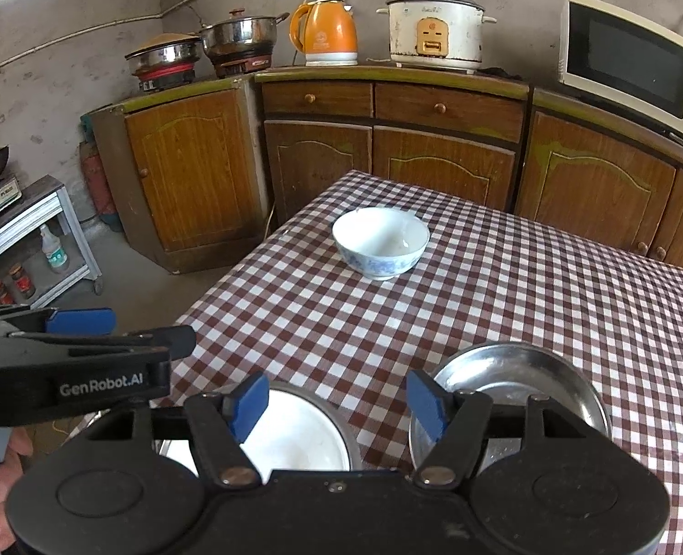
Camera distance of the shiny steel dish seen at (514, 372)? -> Approx. 32.5 cm
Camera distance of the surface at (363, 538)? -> Approx. 4.0 cm
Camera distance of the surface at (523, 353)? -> Approx. 32.6 cm
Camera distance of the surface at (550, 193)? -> Approx. 66.0 cm
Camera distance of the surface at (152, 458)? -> Approx. 5.4 cm
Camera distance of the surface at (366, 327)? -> Approx. 40.6 cm
